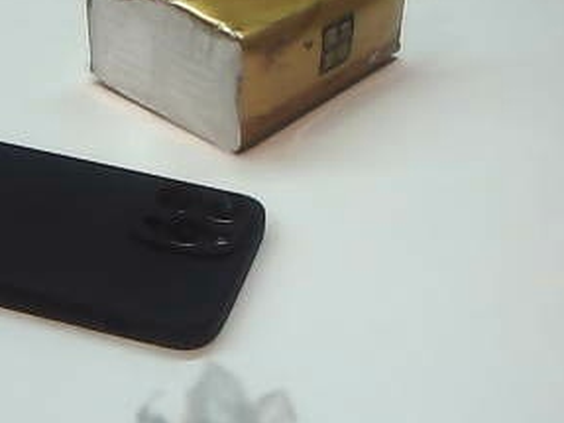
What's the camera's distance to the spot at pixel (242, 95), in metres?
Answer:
0.377 metres.
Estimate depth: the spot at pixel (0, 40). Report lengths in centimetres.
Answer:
47.0 centimetres.
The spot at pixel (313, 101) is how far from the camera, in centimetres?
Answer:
42.6 centimetres.
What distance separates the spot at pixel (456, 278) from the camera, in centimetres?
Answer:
34.2 centimetres.
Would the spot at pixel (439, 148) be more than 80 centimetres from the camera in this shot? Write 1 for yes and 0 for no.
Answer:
0
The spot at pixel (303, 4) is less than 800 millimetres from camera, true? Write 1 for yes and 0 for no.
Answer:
1
